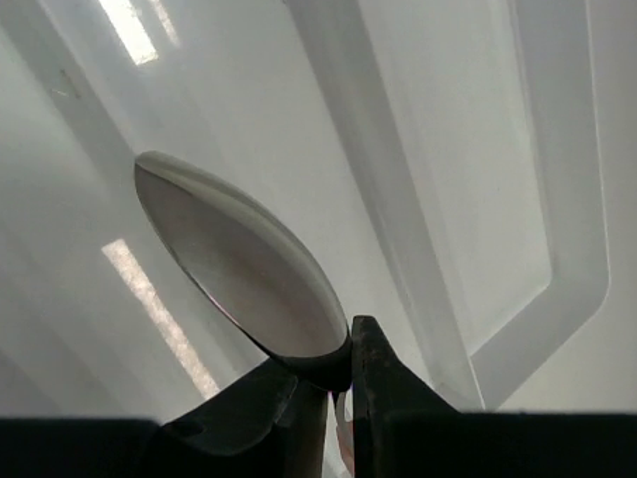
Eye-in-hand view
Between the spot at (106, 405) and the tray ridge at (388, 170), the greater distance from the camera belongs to the tray ridge at (388, 170).
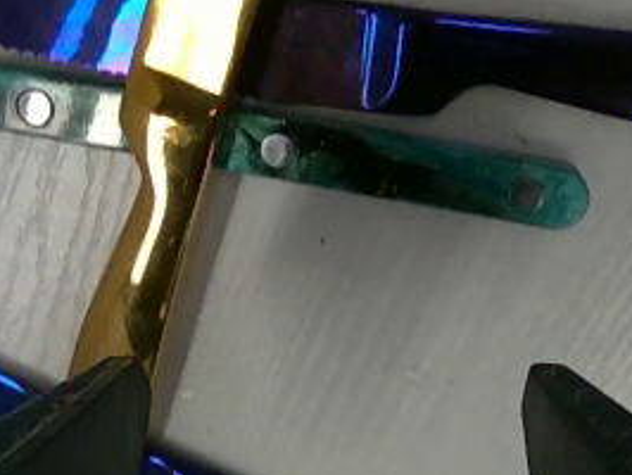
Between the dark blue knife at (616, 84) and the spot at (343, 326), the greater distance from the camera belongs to the spot at (343, 326).
